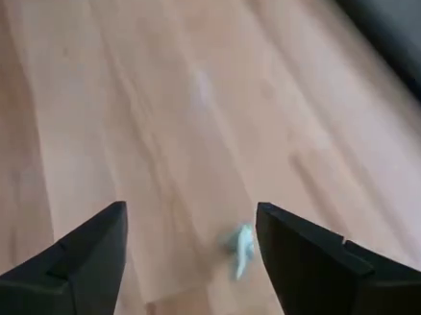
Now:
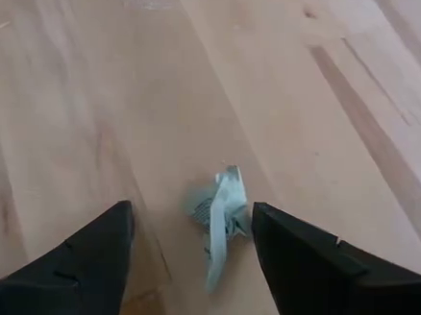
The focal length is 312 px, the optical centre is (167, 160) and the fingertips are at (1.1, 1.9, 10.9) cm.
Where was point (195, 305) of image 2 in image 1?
[227, 295]
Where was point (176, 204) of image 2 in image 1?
[213, 241]
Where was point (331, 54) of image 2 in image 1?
[305, 164]
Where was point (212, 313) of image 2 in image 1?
[237, 299]
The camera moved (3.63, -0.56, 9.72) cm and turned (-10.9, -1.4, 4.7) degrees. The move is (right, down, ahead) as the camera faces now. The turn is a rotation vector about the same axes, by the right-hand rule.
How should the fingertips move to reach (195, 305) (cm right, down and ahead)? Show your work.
Match in image 1: (227, 295)
Lens distortion: small
With the camera's turn undone = (227, 295) rotated by (10.9, 1.4, -4.7) degrees = (239, 224)
Shift in y = 224 - 305 = -81 px
Pixels from centre = 224 - 160 = 64 px
Depth = (focal length × move down - pixels from centre × move ahead) / shift = (312 × (-0.56) - 64 × 9.72) / (-81) = (-174.72 - 622.08) / (-81) = -796.8 / (-81) = 9.8 cm
Right of the camera = (x - centre x) × depth / focal length = (195 - 167) × 9.8 / 312 = 0.9 cm
Down from the camera = (y - centre y) × depth / focal length = (305 - 160) × 9.8 / 312 = 4.6 cm
Offset = (right, down, depth) - fingertips = (0.9, 4.6, 9.8) - (1.1, 1.9, 10.9) = (-0.2, 2.7, -1.1) cm
Between the fingers? no
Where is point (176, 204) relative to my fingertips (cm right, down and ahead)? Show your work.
Match in image 1: (213, 241)
Lens distortion: small
With the camera's turn undone = (213, 241) rotated by (10.9, 1.4, -4.7) degrees = (223, 176)
Shift in x = 223 - 176 = 47 px
Pixels from centre = 223 - 167 = 56 px
Depth = (focal length × move right - pixels from centre × move ahead) / shift = (312 × 3.63 - 56 × 9.72) / 47 = (1132.56 - 544.32) / 47 = 588.24 / 47 = 12.5 cm
Right of the camera = (x - centre x) × depth / focal length = (176 - 167) × 12.5 / 312 = 0.4 cm
Down from the camera = (y - centre y) × depth / focal length = (204 - 160) × 12.5 / 312 = 1.8 cm
Offset = (right, down, depth) - fingertips = (0.4, 1.8, 12.5) - (1.1, 1.9, 10.9) = (-0.7, -0.1, 1.6) cm
Between the fingers? no
